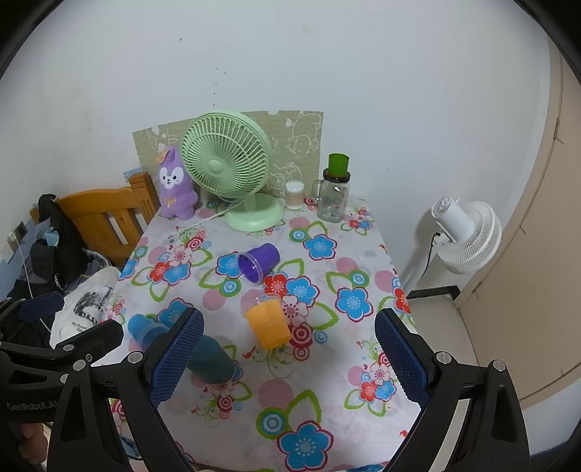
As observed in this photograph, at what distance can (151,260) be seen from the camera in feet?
1.716

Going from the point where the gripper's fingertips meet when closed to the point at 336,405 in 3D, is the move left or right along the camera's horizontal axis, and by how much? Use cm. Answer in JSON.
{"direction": "right", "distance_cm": 7.8}

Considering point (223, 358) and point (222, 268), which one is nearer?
point (223, 358)

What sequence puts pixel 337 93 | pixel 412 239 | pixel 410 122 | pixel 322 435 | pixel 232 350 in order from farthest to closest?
pixel 412 239
pixel 410 122
pixel 337 93
pixel 232 350
pixel 322 435

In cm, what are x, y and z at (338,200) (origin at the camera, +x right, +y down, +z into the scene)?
(13.2, -12.8, 57.4)

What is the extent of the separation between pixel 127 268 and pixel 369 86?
841 millimetres

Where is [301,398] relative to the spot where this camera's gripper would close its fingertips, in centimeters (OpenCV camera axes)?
(1.9, 20.9, 17.7)

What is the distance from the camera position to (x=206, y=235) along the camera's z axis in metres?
0.590

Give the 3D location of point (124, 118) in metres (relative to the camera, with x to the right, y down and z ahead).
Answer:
(-0.526, -0.415, 0.479)

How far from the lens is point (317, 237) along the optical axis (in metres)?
0.583

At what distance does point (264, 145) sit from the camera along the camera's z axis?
0.403m

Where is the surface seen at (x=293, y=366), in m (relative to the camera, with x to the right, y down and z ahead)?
(0.009, 0.205, 0.349)

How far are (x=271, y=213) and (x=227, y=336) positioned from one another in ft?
1.184

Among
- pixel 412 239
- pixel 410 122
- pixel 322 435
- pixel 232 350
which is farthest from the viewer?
pixel 412 239

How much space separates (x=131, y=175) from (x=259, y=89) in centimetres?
50.0

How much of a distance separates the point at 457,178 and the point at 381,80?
494mm

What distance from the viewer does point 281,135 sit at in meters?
0.587

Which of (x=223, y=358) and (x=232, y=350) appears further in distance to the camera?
(x=232, y=350)

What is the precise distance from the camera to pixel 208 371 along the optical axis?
26.5 centimetres

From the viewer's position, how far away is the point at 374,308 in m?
0.430

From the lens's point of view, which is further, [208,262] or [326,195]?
[326,195]

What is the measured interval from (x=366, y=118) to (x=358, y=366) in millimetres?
629

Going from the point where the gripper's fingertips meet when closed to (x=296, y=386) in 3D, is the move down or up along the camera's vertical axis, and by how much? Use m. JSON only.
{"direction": "down", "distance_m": 0.194}

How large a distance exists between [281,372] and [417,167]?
2.424 feet

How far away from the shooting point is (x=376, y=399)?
29.5 cm

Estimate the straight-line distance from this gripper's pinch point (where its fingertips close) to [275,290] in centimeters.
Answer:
34.2

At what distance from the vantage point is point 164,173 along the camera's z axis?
57.1 cm
